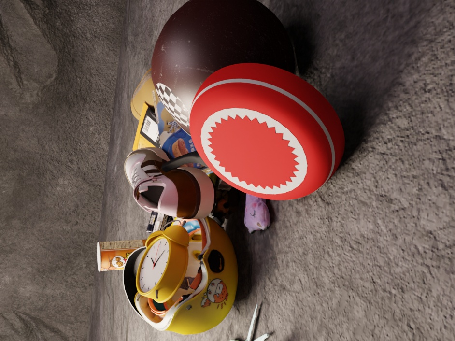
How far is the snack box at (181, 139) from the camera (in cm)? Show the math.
Edges: (152, 95), (212, 173)
True size ≈ 20.1 cm
Size in the image = √((212 − 152)² + (173 − 95)²) = 98 px
Focal length ≈ 440 px
Distance = focal length × true size / size in the image = 440 × 20.1 / 98 = 90.2 cm
